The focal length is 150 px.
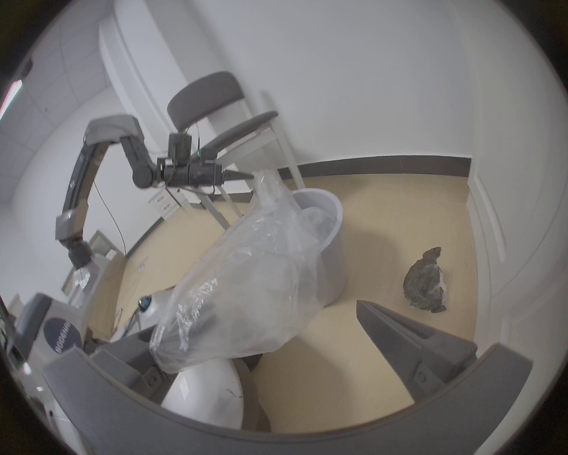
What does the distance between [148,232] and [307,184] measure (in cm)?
324.9

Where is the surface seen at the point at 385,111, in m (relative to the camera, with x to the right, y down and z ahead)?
(0.417, -0.477, 0.464)

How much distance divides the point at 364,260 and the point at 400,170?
518 mm

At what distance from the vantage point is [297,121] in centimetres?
72.8

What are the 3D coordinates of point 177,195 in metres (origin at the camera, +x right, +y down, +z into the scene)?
(-2.028, -0.617, 2.495)

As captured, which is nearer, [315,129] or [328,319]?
[328,319]

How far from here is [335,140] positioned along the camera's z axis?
0.70 metres

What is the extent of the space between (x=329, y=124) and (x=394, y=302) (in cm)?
77.4

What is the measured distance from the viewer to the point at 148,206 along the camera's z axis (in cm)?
231.5

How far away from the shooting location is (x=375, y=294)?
0.34 m

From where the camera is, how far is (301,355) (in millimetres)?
295

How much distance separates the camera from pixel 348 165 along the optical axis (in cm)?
75.6

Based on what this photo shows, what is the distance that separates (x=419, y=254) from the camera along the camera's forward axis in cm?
34.2

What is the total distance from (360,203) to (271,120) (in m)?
0.47

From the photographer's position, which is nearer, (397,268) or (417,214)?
(397,268)

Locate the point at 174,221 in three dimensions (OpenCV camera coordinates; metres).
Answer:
(-1.535, -0.085, 1.866)

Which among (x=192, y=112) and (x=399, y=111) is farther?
(x=192, y=112)

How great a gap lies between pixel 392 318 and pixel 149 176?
444 millimetres

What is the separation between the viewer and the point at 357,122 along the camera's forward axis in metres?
0.57

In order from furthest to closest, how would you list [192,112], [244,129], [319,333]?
1. [192,112]
2. [244,129]
3. [319,333]

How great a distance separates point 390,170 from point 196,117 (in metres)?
0.99

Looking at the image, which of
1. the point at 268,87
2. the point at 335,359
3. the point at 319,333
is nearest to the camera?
the point at 335,359

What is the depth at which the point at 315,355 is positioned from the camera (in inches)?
11.24
